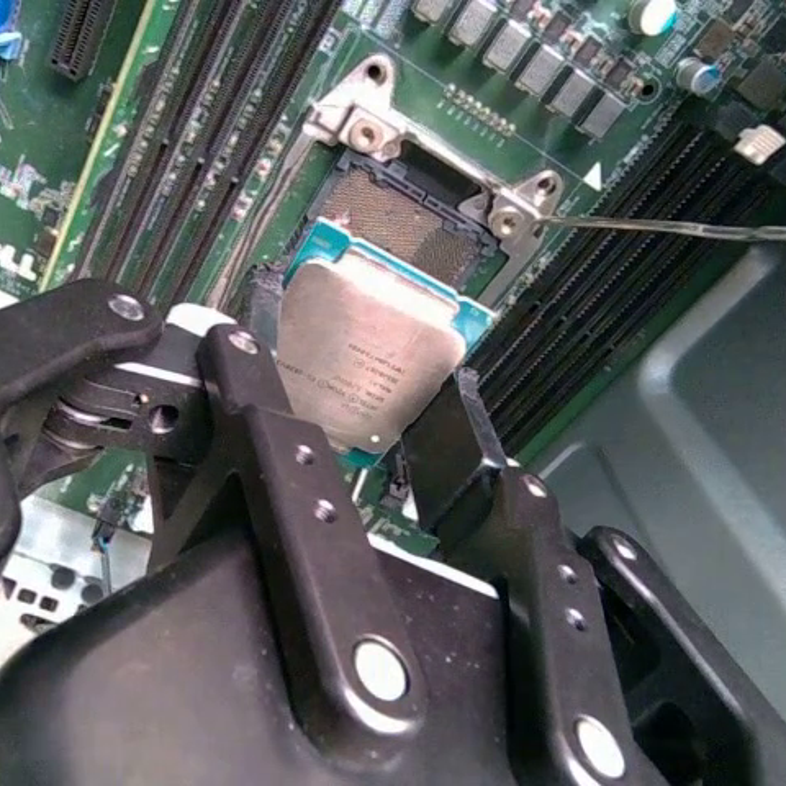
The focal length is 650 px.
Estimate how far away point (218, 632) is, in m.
0.06
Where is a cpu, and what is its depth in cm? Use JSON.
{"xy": [367, 344], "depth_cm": 14.3}
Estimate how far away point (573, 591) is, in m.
0.09
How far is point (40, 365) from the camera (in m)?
0.08
